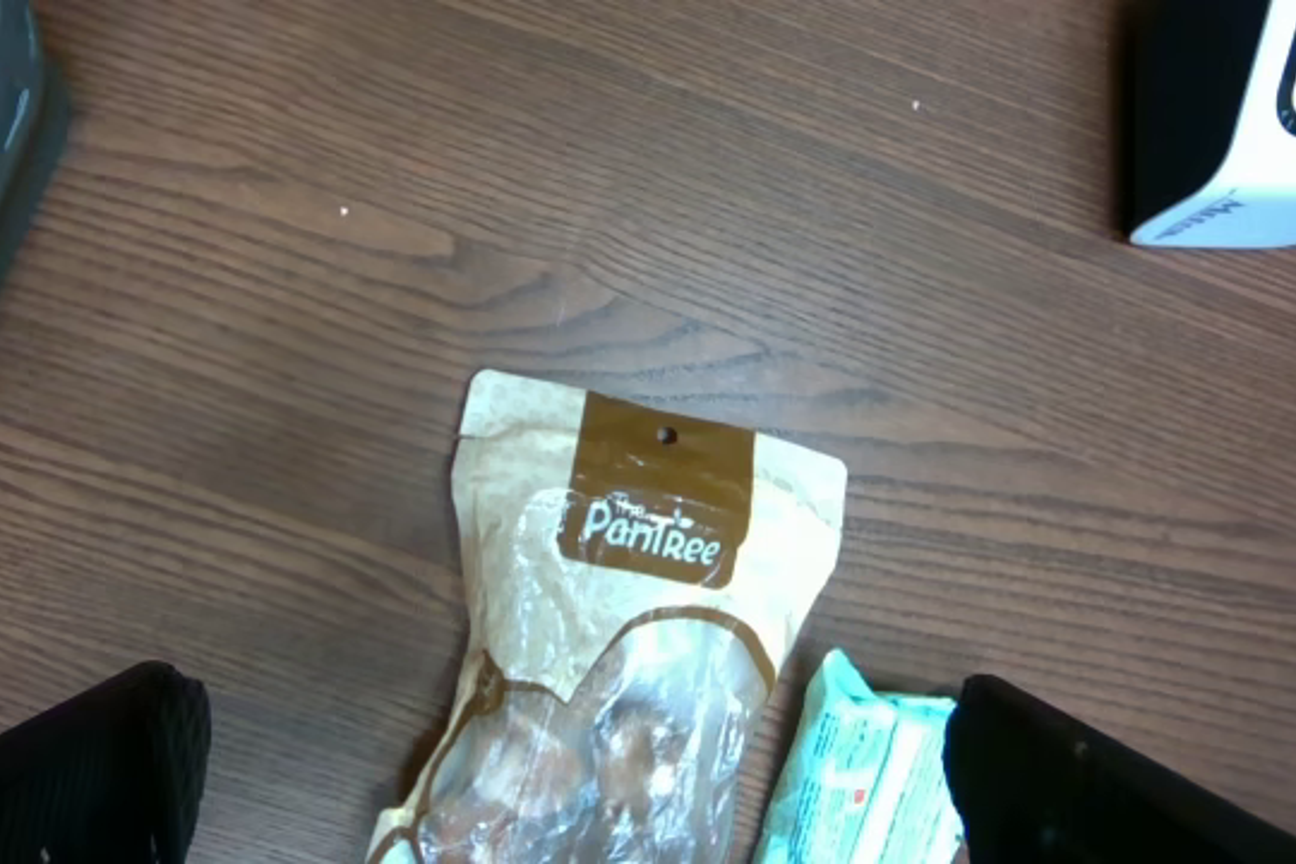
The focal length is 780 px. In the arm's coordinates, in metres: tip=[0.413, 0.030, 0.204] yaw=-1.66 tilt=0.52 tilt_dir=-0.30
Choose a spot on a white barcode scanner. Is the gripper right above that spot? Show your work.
White barcode scanner: pixel (1230, 56)
Where the gripper would land: (506, 554)
Offset right in the image ≈ 0.257 m
Offset up in the image ≈ 0.180 m
Image right, in the arm's axes = (cos(yaw), sin(yaw)) = (cos(-1.66), sin(-1.66)) = (-0.089, -0.996)
Image up, in the arm's axes = (-sin(yaw), cos(yaw)) = (0.996, -0.089)
Move = offset right × image right + offset up × image up = 0.257 × (-0.089, -0.996) + 0.180 × (0.996, -0.089) = (0.156, -0.272) m
New position = tip + move = (0.413, 0.030) + (0.156, -0.272) = (0.569, -0.242) m
Length of the move = √(0.156² + (-0.272)²) = 0.314 m
Lined up (within 0.02 m)? 0.314 ≥ 0.02, so no
